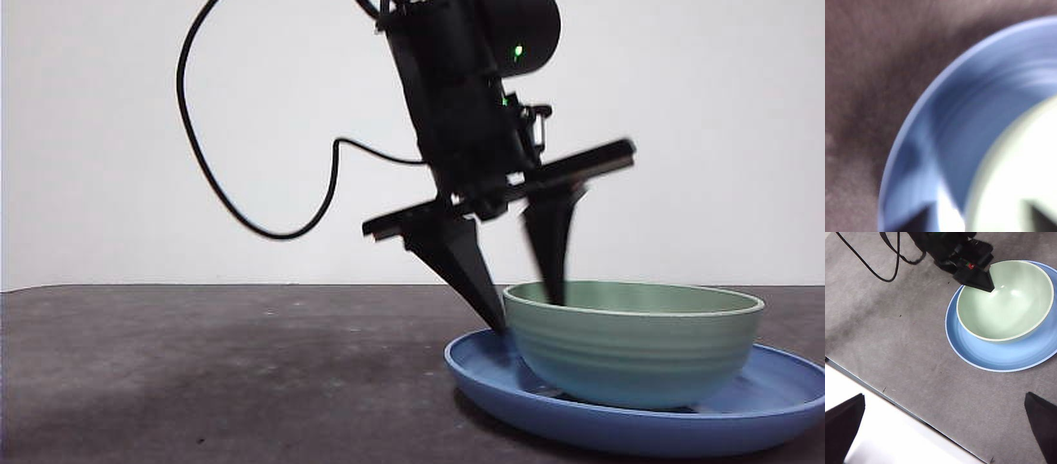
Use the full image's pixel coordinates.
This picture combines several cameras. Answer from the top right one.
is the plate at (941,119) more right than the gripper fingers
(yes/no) No
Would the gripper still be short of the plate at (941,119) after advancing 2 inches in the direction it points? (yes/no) No
